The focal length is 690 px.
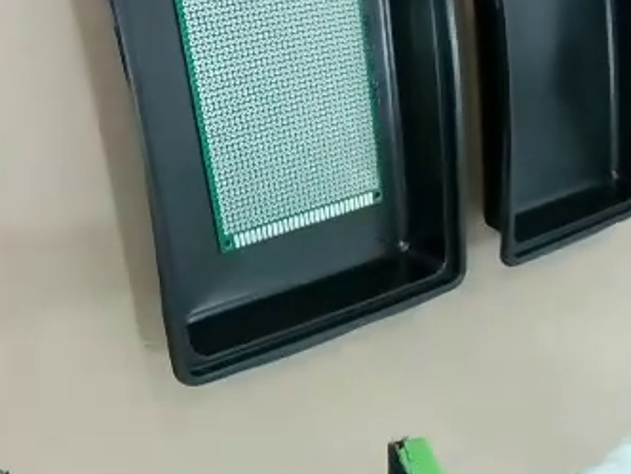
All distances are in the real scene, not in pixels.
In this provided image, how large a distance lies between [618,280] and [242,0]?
0.315 metres

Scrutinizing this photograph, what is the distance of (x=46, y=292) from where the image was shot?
0.786ft

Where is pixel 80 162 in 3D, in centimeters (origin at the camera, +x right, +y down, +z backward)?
(-8.3, -2.7, -23.5)

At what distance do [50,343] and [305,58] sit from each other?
15.0 centimetres

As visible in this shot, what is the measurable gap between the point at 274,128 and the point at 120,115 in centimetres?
6.2

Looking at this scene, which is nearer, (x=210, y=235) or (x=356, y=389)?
(x=210, y=235)

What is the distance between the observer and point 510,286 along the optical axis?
1.217 ft

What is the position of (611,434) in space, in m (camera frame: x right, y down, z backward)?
(0.233, 0.149, -0.487)

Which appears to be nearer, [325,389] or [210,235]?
[210,235]

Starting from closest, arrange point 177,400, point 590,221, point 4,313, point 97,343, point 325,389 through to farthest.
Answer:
point 4,313, point 97,343, point 177,400, point 325,389, point 590,221

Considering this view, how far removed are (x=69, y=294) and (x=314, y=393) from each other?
129 millimetres

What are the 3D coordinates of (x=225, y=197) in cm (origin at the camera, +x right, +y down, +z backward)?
(-3.5, -1.6, -26.6)

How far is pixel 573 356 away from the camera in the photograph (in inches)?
16.71

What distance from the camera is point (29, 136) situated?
0.222 meters

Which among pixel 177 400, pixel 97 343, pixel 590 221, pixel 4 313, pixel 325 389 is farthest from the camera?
pixel 590 221

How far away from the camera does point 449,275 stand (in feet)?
1.006

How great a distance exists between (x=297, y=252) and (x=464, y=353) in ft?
0.422

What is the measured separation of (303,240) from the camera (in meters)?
0.291

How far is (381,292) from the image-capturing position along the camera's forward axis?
0.292 m

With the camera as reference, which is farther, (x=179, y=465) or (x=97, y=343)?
(x=179, y=465)

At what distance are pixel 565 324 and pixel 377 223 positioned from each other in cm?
17.4

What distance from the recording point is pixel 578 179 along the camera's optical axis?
37.6 centimetres

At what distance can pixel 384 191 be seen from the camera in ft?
1.006
